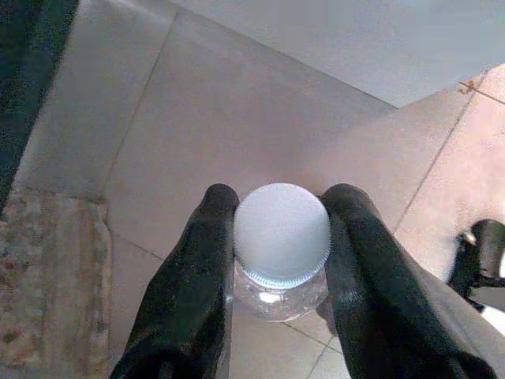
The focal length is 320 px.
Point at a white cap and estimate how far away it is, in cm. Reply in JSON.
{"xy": [281, 227], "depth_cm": 8.6}
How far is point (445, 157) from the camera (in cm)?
61.2
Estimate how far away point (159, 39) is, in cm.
67.7
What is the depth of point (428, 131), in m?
0.613
